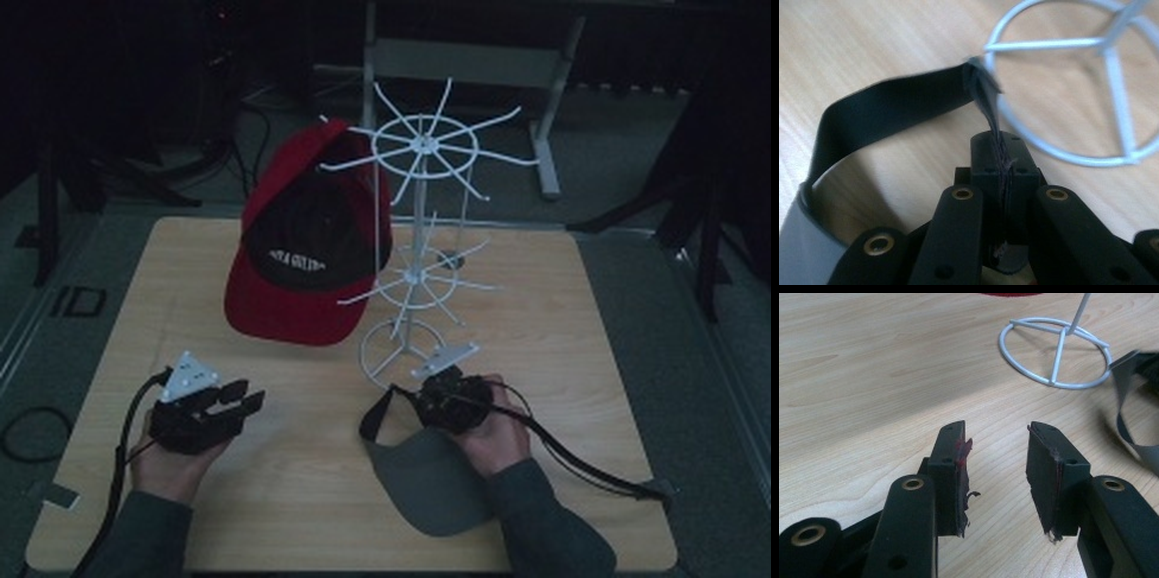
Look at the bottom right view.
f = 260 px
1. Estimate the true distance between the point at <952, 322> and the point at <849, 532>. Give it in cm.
31.0 centimeters
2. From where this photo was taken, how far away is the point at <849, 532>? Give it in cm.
6.5 centimeters
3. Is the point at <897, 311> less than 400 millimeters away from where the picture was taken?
yes
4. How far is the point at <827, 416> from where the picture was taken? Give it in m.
0.218 meters
